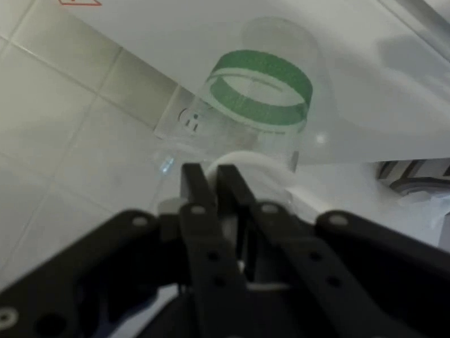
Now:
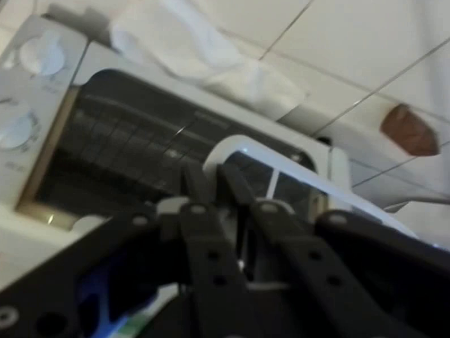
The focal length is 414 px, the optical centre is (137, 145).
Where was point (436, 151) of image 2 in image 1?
out of view
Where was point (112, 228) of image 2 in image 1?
on the gripper
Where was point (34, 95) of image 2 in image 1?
out of view
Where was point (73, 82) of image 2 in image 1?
out of view
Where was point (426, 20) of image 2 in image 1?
out of view
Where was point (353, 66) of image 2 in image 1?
out of view
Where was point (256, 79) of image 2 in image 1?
out of view
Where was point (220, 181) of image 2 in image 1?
on the gripper
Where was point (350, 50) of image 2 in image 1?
out of view
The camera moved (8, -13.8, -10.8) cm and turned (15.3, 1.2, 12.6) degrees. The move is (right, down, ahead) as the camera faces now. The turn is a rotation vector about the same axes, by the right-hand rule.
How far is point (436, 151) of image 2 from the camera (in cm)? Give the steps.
Match in image 1: out of view, so can't triangulate
Estimated depth ≈ 41.0 cm
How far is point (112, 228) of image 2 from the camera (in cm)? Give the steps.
Match in image 1: it moves with the camera, so can't triangulate
Estimated depth ≈ 11.7 cm
